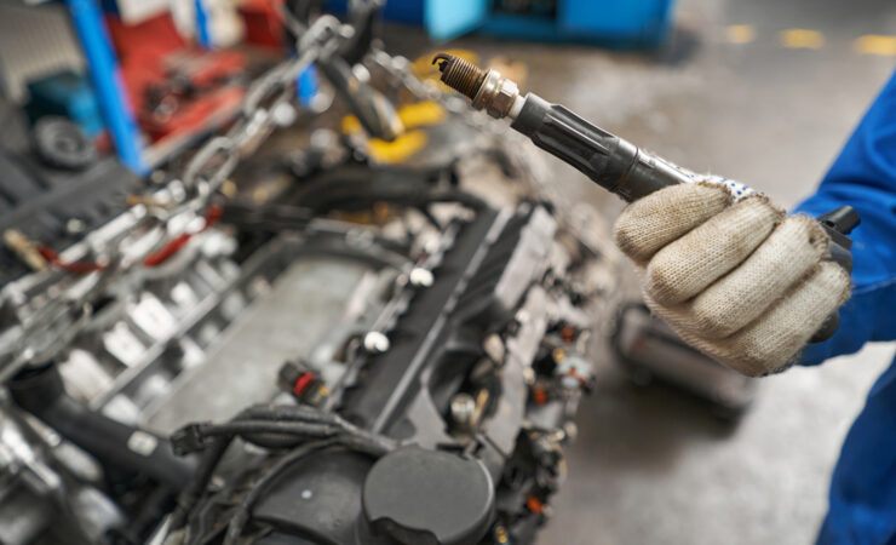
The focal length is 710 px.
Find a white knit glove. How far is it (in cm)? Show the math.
Position in the image: (733, 271)
Edges: (626, 208), (820, 325)
Size in pixels = sqrt((820 - 626)^2 + (325 - 208)^2) = 227 px
Real size ≈ 9.5 cm
Depth = focal length * real size / size in pixels = 710 * 9.5 / 227 = 29.7 cm
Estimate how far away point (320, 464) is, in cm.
37.1
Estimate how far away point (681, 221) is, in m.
0.296
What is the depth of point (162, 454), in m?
0.432
